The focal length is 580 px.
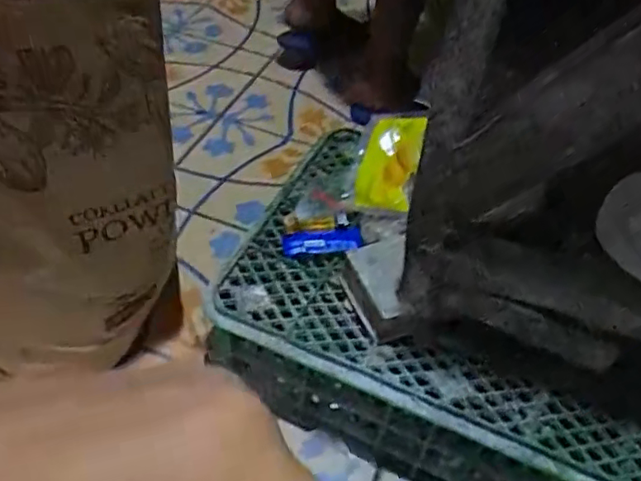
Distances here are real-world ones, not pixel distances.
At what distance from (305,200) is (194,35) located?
75.7cm

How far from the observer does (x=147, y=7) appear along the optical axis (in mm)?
487

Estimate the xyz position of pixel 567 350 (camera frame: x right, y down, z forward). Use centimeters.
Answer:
(25.2, 11.3, 59.3)

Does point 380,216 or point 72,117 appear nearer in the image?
point 72,117

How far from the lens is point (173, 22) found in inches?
59.45

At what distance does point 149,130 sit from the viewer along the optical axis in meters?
0.571

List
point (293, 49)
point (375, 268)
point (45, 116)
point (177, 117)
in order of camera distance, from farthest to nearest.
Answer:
1. point (293, 49)
2. point (177, 117)
3. point (375, 268)
4. point (45, 116)

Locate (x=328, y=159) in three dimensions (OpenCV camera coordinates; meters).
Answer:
(0.011, -0.117, 0.843)

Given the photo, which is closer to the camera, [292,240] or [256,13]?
[292,240]

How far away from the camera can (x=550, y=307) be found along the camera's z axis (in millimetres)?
591

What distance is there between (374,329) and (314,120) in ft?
1.965

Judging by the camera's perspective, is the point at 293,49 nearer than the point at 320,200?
No

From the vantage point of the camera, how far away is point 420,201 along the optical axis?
1.812 ft

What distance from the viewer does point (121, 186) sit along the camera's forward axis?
0.580 meters

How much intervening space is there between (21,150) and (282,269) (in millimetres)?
324

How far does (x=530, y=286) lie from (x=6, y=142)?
0.513 meters

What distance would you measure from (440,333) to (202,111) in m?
0.727

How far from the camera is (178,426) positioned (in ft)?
0.402

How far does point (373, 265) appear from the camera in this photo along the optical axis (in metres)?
0.674

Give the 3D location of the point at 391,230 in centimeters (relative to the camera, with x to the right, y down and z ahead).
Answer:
(8.7, -1.2, 71.9)

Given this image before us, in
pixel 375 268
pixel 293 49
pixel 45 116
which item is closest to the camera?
pixel 45 116

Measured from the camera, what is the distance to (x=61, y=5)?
43.5 cm

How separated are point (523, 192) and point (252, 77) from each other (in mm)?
868
